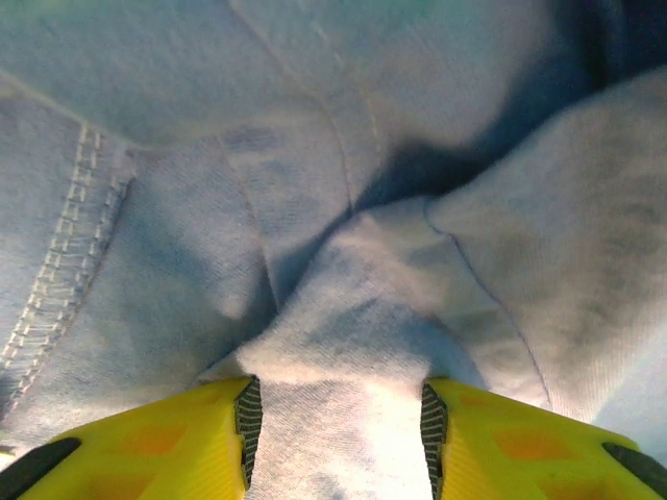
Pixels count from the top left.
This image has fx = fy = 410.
camera range to point (x=43, y=379):
0.08 m
point (x=120, y=183) distance to camera:
0.06 m
dist point (x=120, y=183) to point (x=126, y=40):
0.02 m
front-most of point (x=442, y=300), point (x=126, y=40):
Point (x=126, y=40)
point (x=226, y=330) observed depth:
0.08 m
lens-to-point (x=194, y=166) distance:
0.06 m
point (x=446, y=409) depth estimate:
0.07 m
distance from point (x=442, y=300) to point (x=43, y=379):
0.08 m
